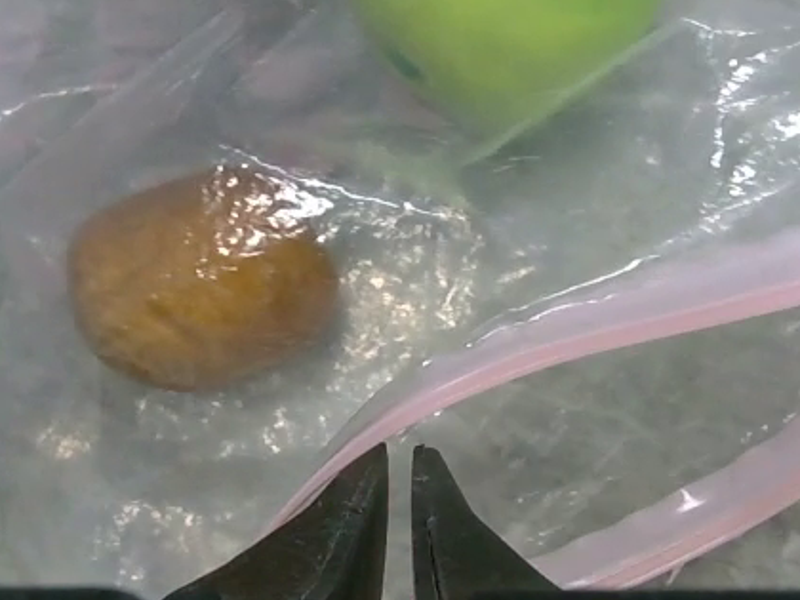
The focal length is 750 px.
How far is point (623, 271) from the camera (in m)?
0.223
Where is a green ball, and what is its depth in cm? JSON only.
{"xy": [500, 16], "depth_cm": 19.2}
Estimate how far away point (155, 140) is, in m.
0.231
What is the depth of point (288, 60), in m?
0.238
